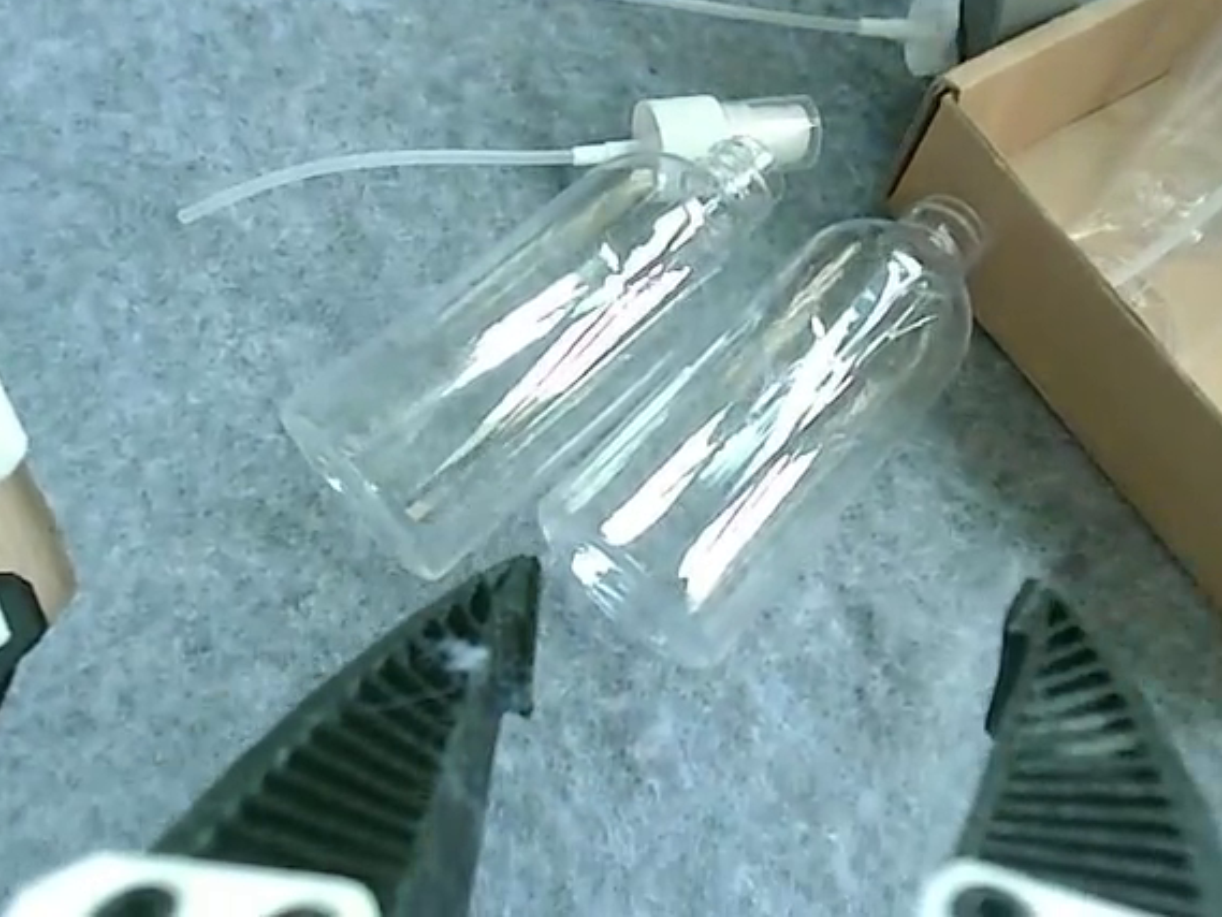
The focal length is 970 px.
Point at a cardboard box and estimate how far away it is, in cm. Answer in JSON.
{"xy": [1023, 132], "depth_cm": 23.6}
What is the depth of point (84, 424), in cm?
19.5
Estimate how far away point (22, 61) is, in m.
0.232
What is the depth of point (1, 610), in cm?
17.4
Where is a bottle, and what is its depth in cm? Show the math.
Position in the image: (679, 520)
Opposite edges: (605, 608), (970, 212)
Span in pixels = √((970 − 605)² + (608 − 212)²) = 539 px
Physical span ≈ 11.5 cm
Depth = focal length × physical span / span in pixels = 970 × 11.5 / 539 = 20.7 cm
